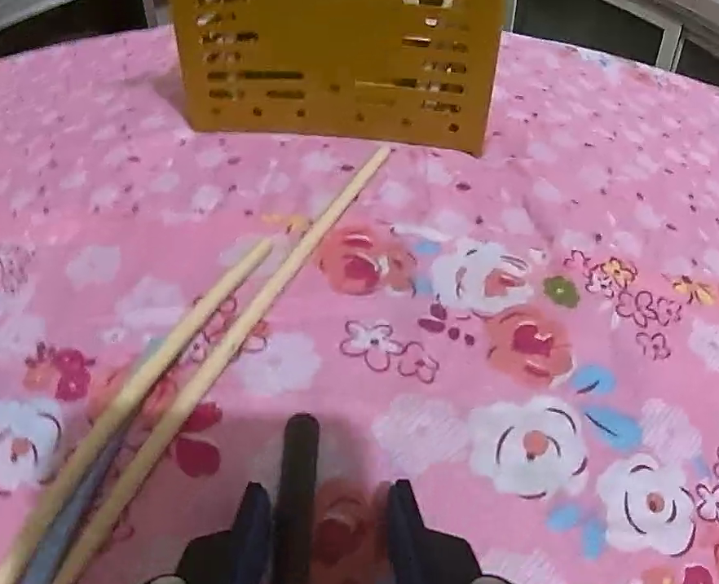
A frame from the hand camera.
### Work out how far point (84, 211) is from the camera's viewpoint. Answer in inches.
Roughly 8.1 inches.

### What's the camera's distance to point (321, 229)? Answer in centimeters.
I'd say 19.1 centimeters.

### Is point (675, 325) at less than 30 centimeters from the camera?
yes

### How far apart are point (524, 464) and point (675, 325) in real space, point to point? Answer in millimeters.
Straight line: 94 millimeters.

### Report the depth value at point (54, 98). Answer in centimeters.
It's roughly 30.2 centimeters from the lens.

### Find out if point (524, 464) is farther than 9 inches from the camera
no

